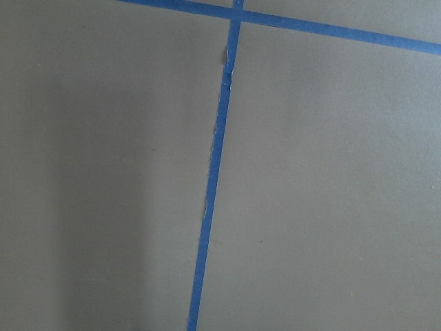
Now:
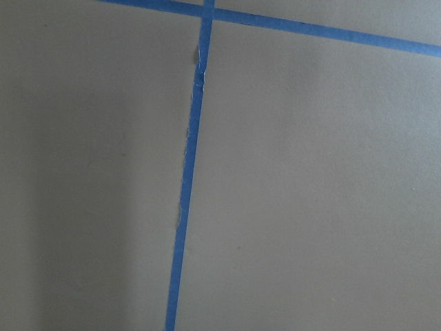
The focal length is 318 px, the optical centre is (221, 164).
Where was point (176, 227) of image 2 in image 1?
[202, 220]
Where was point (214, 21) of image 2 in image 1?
[242, 22]
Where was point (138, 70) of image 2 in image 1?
[169, 69]
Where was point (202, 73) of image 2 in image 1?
[230, 73]
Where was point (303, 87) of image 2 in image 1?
[327, 87]
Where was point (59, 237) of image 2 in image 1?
[91, 227]
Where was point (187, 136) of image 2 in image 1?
[214, 133]
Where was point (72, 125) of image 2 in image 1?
[106, 121]
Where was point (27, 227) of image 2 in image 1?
[61, 218]
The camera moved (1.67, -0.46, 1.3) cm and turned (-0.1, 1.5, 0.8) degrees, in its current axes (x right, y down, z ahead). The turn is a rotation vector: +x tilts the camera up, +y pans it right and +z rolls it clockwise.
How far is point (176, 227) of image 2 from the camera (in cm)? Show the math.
In image 1: (202, 220)
Lens distortion: small
Corrected for the turn = (202, 220) rotated by (0.1, -1.5, -0.8) degrees = (194, 220)
Shift in x = 194 - 176 = 18 px
Pixels from centre = 194 - 221 = -27 px
Depth = (focal length · move right - pixels from centre · move ahead) / shift = (318 · 1.67 - (-27) · 1.3) / 18 = (531.06 - (-35.1)) / 18 = 566.16 / 18 = 31.5 cm
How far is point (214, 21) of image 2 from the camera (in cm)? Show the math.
In image 1: (242, 22)
Lens distortion: small
Corrected for the turn = (242, 22) rotated by (0.1, -1.5, -0.8) degrees = (232, 21)
Shift in x = 232 - 214 = 18 px
Pixels from centre = 232 - 221 = 11 px
Depth = (focal length · move right - pixels from centre · move ahead) / shift = (318 · 1.67 - 11 · 1.3) / 18 = (531.06 - 14.3) / 18 = 516.76 / 18 = 28.7 cm
